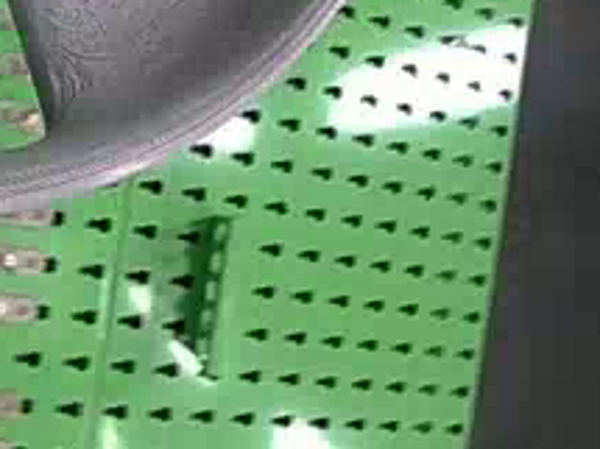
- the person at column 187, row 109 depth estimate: No person in this image
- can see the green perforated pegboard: Yes
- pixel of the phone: Not in the image
